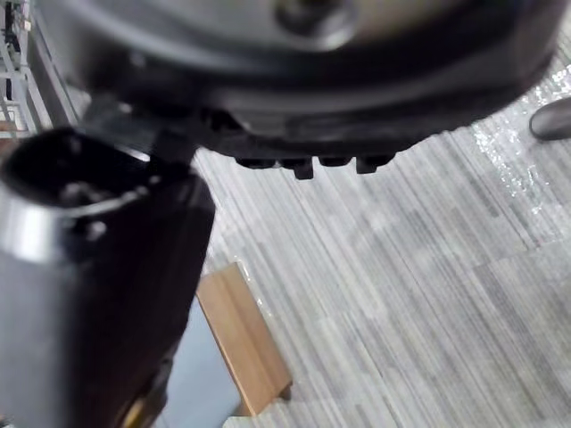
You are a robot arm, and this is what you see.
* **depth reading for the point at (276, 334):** 123.0 centimeters
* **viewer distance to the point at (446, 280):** 70.8 centimeters
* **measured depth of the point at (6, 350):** 4.6 centimeters
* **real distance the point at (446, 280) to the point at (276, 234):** 62.1 centimeters
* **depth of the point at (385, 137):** 6.4 centimeters
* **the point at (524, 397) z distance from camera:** 66.9 centimeters
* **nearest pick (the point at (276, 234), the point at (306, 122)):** the point at (306, 122)
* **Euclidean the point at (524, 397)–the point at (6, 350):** 98.5 centimeters
